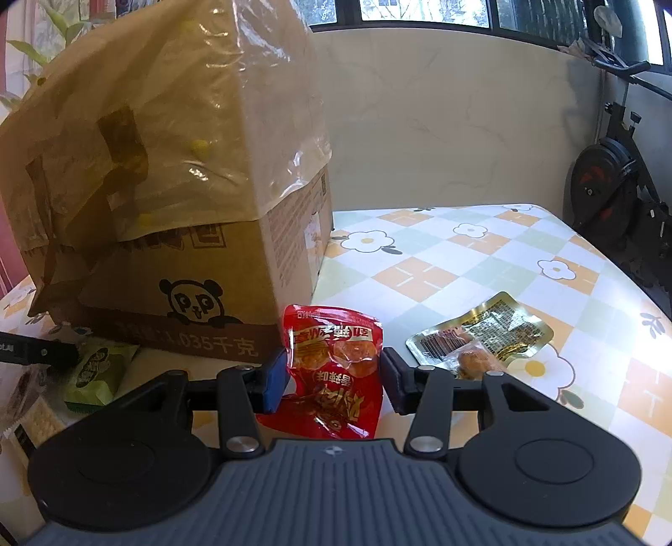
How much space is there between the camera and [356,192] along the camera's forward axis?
1.433m

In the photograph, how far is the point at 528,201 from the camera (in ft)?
4.449

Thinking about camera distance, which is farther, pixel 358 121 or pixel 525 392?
pixel 358 121

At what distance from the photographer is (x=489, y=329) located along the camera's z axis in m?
0.186

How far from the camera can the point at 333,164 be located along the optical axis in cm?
136.8

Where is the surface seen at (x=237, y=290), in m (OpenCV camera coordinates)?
(-0.052, 0.007, 0.163)

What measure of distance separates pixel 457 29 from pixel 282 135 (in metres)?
1.527

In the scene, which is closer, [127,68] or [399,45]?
[127,68]

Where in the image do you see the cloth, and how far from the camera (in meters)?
[462,261], 0.280 meters

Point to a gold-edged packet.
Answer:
(483, 336)

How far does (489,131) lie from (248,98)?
4.791ft

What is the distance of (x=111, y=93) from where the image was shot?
10.7 centimetres

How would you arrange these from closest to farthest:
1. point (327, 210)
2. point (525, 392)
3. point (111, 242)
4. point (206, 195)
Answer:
point (525, 392), point (206, 195), point (111, 242), point (327, 210)

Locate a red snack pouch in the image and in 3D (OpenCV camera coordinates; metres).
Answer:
[336,370], at (0.001, 0.037, 0.124)

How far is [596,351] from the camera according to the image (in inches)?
6.12

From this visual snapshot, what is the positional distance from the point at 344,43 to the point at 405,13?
0.388m

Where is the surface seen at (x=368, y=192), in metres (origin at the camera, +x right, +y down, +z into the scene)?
(0.160, -0.405, 1.429)

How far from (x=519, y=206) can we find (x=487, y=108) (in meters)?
1.088

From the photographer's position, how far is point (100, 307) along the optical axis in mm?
198

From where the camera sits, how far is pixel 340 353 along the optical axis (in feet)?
0.422
